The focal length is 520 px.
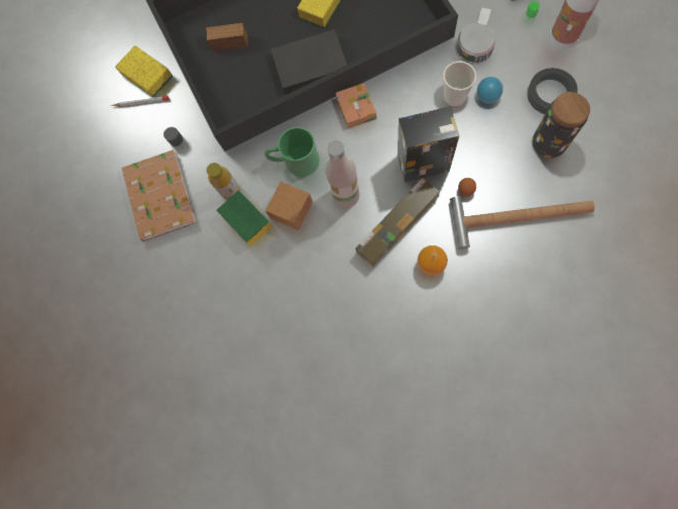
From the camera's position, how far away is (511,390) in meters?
1.014

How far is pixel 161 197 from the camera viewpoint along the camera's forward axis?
1168 millimetres

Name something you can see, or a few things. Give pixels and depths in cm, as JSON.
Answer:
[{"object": "block", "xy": [227, 36], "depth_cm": 122.5}, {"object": "mug", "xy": [297, 148], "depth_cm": 118.3}, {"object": "sponge", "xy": [244, 218], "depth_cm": 111.4}]

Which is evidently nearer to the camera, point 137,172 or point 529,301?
point 529,301

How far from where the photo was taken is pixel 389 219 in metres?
1.086

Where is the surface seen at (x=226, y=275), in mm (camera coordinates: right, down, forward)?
(-239, 44, 1127)

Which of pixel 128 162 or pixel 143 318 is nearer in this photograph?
pixel 143 318

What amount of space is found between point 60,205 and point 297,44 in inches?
25.58

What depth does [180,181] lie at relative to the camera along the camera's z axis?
1.174 meters

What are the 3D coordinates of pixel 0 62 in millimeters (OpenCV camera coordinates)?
(-829, -471, 1318)

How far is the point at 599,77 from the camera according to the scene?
116.5 centimetres

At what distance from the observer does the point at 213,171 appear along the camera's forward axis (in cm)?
106.9

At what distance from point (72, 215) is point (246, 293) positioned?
443mm

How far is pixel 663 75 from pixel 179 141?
3.621ft

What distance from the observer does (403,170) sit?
1.116m

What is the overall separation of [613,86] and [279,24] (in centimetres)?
78.9

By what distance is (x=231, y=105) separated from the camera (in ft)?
4.026

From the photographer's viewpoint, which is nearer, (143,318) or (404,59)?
(143,318)
